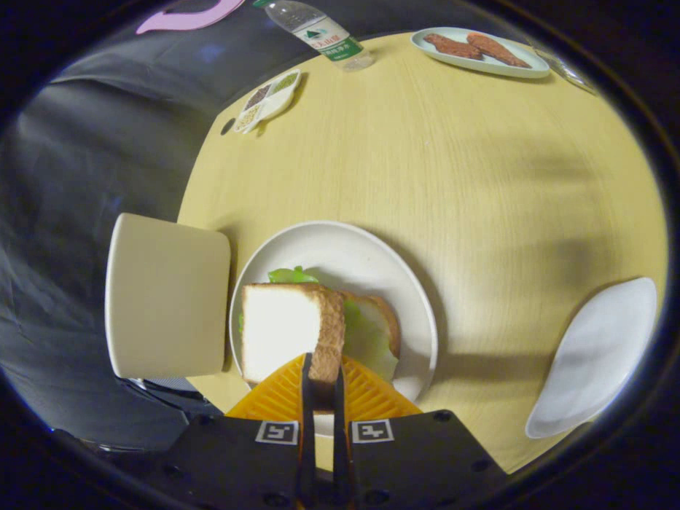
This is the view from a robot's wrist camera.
depth order pixel (458, 157) vs pixel (192, 189) - farther = Pixel (192, 189)
depth order the plate at (356, 245) vs pixel (308, 92) - farther = Pixel (308, 92)
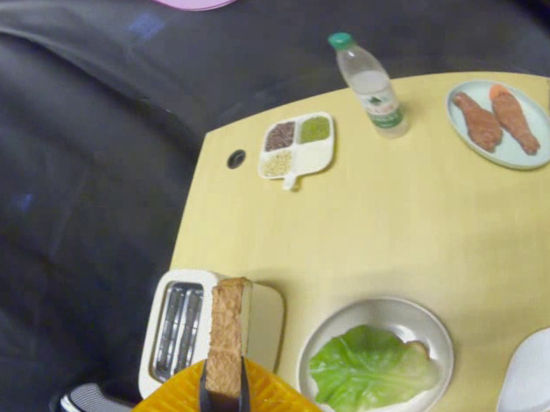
depth order the toaster at (172, 333) vs the bread slice at (229, 333) - farther = The toaster
depth order the counter at (431, 225) vs the plate at (435, 338) - farther = The counter
